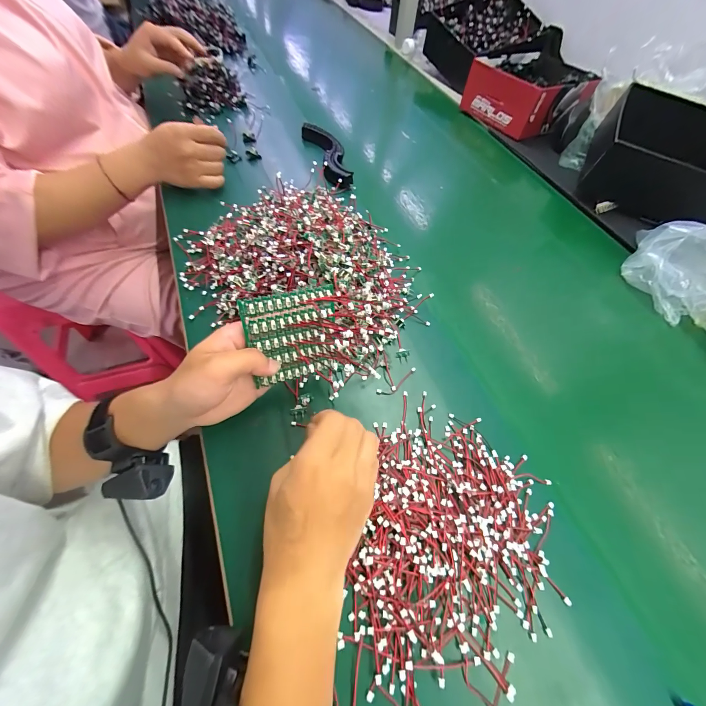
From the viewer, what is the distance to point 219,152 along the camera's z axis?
478mm

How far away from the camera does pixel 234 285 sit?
14.87 inches

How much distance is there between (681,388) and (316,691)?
0.55 meters

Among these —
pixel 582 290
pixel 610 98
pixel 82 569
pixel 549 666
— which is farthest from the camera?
pixel 610 98

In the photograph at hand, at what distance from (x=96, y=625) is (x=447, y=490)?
1.113 ft

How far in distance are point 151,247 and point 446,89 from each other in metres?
0.85

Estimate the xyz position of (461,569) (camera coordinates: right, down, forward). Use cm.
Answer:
(8.9, 17.8, 25.5)

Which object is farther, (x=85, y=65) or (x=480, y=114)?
(x=480, y=114)

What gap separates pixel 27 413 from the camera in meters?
0.28

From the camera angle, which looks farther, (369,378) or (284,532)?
(369,378)

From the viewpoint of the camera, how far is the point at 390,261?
0.43 meters

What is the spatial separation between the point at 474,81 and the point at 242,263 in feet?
2.38

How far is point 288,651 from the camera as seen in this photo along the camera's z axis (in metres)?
0.18

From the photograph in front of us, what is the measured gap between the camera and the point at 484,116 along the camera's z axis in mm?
725

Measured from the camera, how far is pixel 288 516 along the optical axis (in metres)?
0.21

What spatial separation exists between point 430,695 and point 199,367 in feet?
0.96

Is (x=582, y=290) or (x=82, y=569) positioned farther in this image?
(x=582, y=290)

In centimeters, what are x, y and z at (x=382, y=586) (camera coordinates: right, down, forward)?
(2.4, 18.5, 24.6)

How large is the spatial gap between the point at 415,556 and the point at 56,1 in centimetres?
94.7

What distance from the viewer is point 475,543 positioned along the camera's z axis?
26.3cm

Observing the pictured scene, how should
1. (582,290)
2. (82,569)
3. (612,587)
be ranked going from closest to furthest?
(612,587) < (82,569) < (582,290)

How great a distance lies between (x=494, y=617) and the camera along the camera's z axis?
9.50 inches

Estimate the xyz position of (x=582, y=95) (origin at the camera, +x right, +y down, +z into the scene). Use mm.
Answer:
(514, -577, 693)
